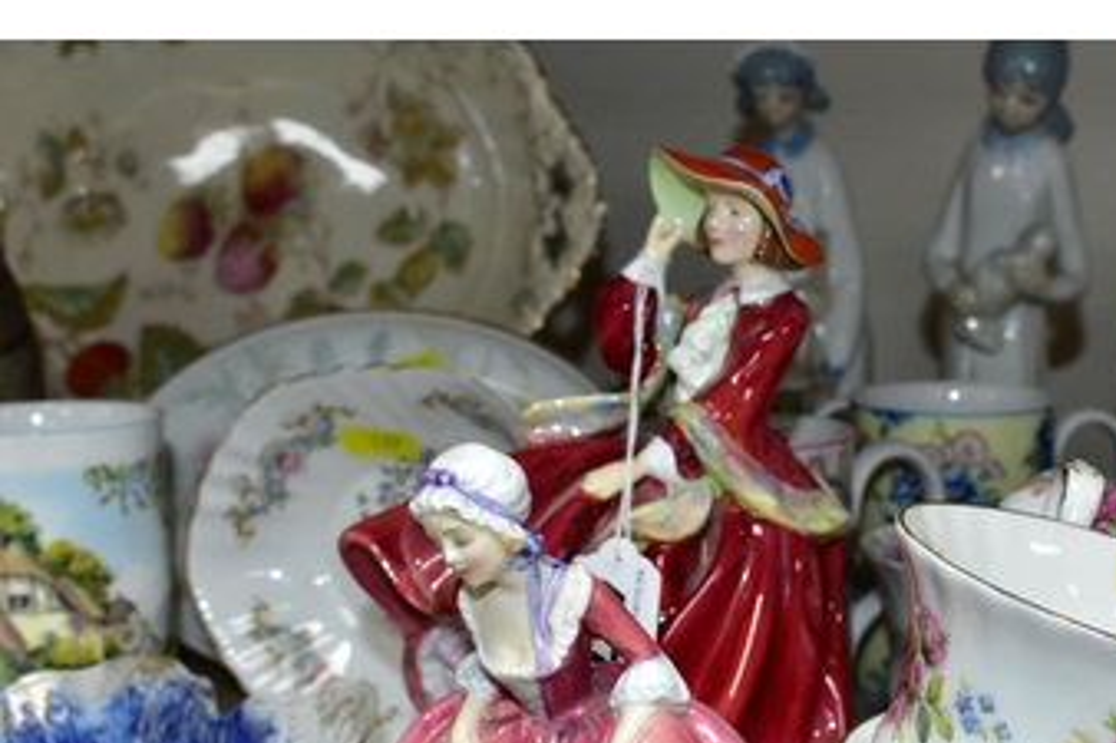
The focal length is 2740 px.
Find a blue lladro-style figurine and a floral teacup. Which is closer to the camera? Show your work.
Blue lladro-style figurine: at (817, 206), depth: about 83.0 cm
Floral teacup: at (1084, 675), depth: about 57.6 cm
Depths: 57.6 < 83.0
Closer to the camera: floral teacup
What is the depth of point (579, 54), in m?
0.95
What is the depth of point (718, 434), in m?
0.68
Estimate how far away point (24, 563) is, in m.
0.73
